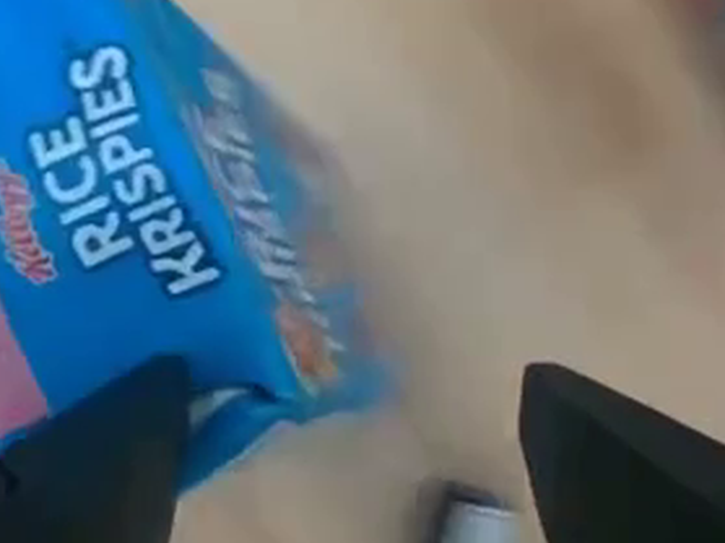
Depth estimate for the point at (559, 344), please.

21.2 centimeters

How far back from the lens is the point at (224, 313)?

10.3 centimeters

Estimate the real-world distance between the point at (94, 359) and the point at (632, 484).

6.4 centimeters

